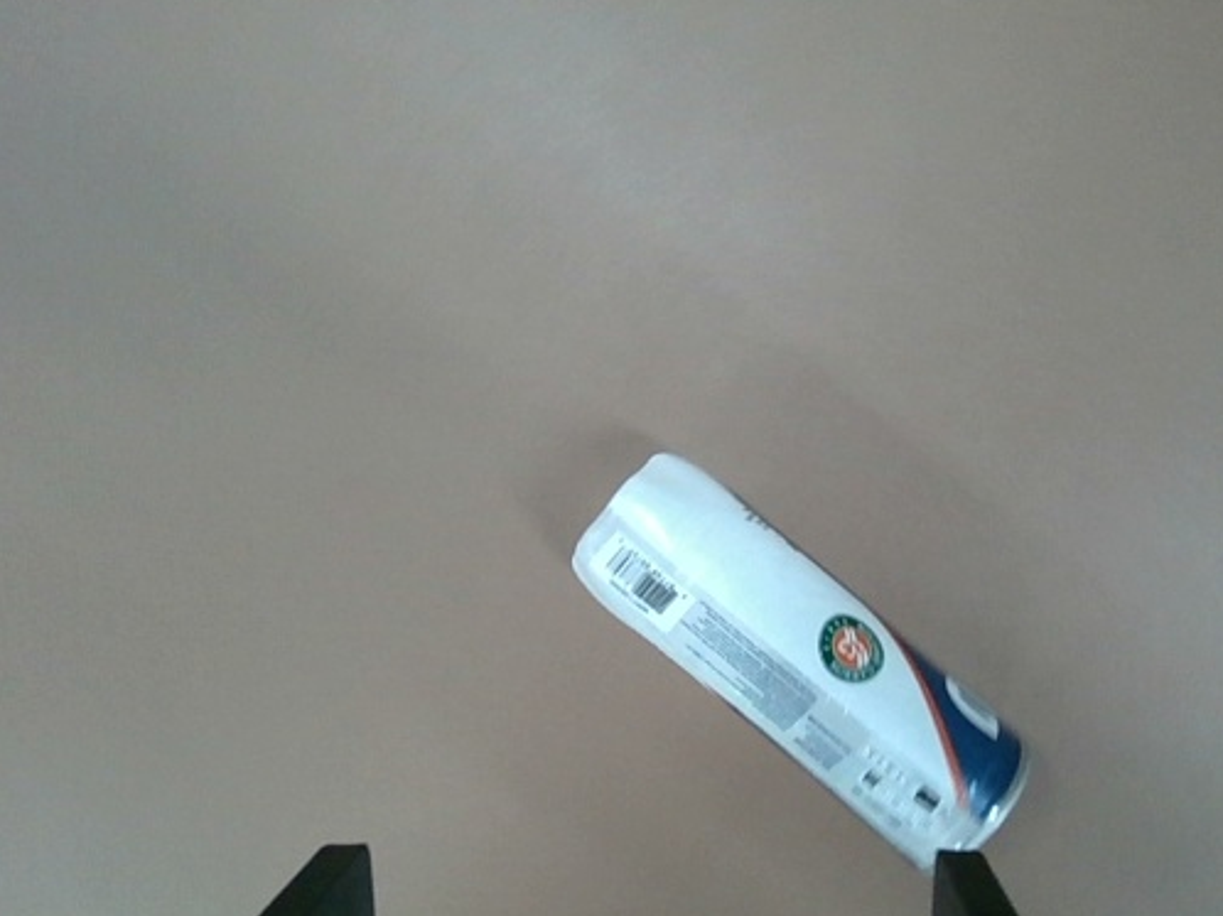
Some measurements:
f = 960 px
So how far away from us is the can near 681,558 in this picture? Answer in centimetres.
39 cm
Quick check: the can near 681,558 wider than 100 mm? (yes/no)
no
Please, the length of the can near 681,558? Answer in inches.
8 in
